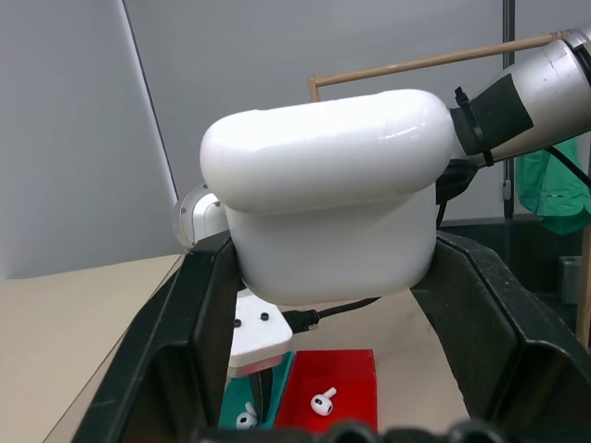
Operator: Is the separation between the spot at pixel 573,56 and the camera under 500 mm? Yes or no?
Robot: yes
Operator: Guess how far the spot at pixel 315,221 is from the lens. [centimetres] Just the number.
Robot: 8.2
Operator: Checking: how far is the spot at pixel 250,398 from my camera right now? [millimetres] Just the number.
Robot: 310
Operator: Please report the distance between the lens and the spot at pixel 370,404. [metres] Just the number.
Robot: 0.297
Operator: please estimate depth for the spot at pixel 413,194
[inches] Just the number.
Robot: 3.0
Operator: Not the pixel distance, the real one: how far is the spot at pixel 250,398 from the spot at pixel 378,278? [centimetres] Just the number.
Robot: 26.8
